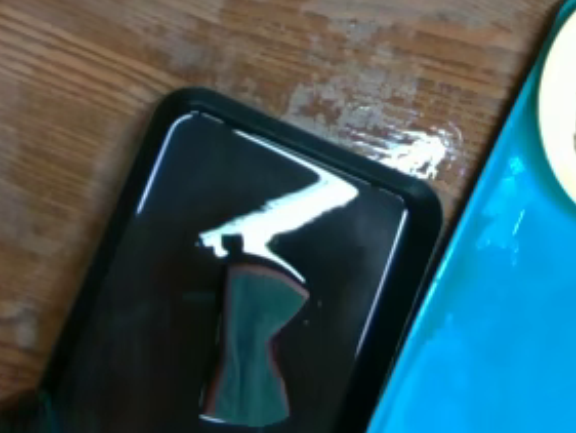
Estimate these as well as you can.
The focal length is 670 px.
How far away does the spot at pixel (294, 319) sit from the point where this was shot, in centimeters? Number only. 43.4
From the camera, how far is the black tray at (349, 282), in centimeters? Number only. 43.9
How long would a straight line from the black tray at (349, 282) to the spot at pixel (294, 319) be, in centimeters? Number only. 4.3
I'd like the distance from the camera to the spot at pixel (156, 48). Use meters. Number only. 0.423
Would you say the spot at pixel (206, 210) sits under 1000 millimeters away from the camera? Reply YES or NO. YES
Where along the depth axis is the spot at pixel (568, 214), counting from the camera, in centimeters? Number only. 46.3
